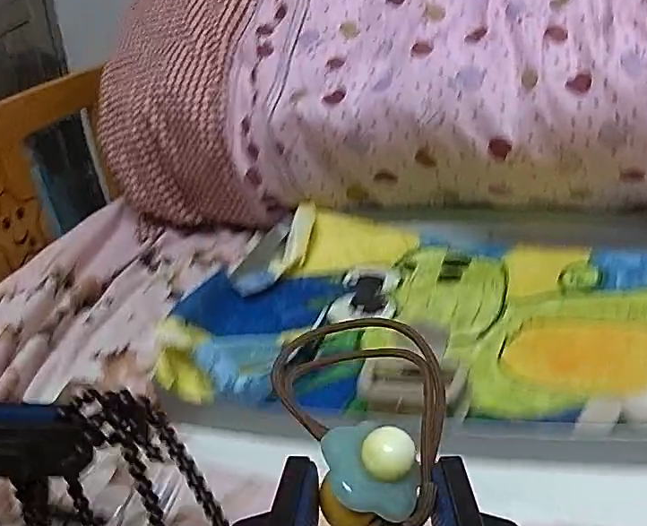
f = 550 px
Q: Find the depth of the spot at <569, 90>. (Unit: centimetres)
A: 34.1
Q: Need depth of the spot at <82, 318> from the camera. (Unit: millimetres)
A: 489
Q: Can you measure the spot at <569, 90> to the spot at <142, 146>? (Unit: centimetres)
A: 42.8
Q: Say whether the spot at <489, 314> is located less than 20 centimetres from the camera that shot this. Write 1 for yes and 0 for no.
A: 0
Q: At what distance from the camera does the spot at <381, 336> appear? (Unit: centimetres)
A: 39.1
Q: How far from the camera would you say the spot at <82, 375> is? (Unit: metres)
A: 0.415
